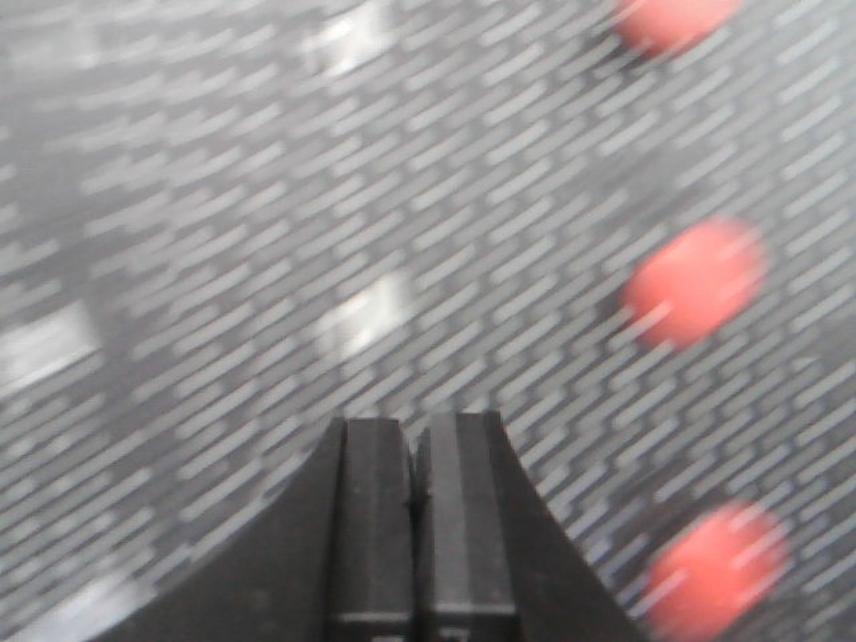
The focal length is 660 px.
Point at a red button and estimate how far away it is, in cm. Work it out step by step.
Location: (702, 277)
Opposite edges: (639, 325), (757, 240)
Apparent size = √((757 − 639)² + (325 − 240)²) = 145 px
Physical size ≈ 6.2 cm
Distance from the camera = focal length × physical size ÷ apparent size = 660 × 6.2 ÷ 145 = 28.2 cm
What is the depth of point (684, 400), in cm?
28.4
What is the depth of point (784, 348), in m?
0.285
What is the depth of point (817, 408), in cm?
28.7
